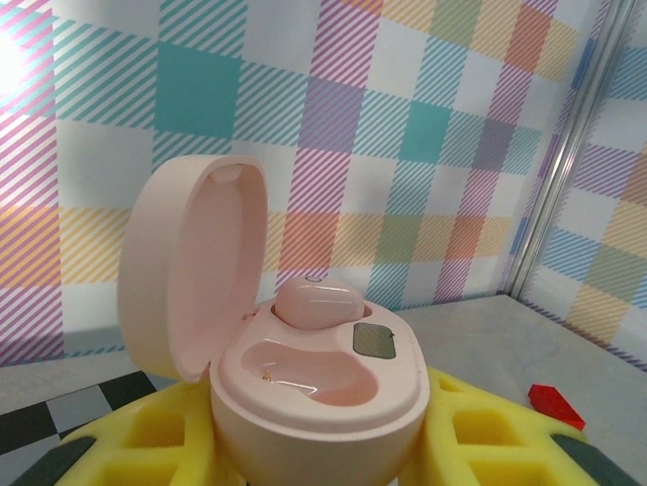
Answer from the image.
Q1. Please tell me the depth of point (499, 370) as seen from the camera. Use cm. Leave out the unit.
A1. 57.5

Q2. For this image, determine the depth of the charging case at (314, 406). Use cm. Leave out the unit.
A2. 5.7

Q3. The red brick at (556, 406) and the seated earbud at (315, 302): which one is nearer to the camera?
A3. seated earbud

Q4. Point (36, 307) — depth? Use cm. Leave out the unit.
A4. 42.3

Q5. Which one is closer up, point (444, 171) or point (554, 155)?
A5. point (444, 171)

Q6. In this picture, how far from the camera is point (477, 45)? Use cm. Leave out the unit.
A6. 60.2

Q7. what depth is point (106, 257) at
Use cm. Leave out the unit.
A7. 44.3

